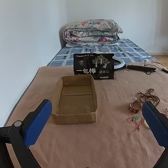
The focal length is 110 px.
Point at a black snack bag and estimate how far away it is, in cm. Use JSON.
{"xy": [93, 68], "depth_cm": 62.6}
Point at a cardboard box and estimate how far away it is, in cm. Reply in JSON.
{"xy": [76, 100], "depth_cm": 47.8}
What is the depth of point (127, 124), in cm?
35.2
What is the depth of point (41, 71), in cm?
71.5
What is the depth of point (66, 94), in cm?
51.2
